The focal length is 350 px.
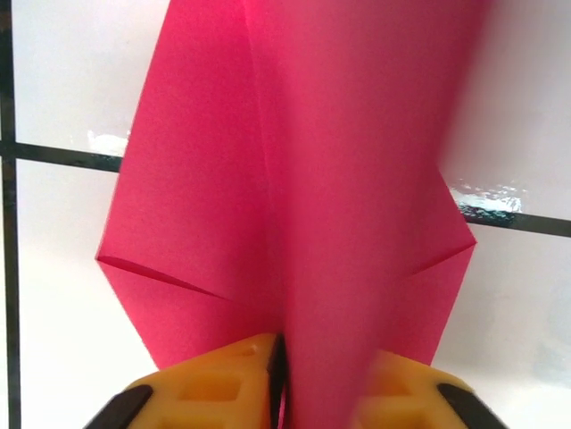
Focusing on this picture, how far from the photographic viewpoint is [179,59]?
0.260ft

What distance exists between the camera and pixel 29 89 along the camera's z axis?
0.085m

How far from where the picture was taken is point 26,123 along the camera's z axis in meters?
0.087

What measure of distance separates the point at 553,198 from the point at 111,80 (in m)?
0.108

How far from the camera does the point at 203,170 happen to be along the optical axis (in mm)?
84

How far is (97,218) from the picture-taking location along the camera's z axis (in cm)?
9.0

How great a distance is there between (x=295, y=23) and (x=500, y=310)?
8.5 centimetres

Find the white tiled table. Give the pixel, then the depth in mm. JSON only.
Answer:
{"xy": [62, 71], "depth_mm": 84}

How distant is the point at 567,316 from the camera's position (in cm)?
8.7

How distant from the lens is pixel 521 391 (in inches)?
3.61

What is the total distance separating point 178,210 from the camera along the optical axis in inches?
3.38

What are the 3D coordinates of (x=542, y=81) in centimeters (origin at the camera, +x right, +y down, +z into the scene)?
(5.7, -3.0, 7.7)

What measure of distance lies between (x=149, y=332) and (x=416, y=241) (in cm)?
7.2

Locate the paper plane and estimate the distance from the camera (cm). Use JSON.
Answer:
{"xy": [293, 178], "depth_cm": 8.4}

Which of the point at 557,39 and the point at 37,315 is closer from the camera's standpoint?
the point at 557,39

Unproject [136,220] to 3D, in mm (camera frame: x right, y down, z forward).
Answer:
(-37, 0, 87)

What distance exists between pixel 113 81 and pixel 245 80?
0.032 meters
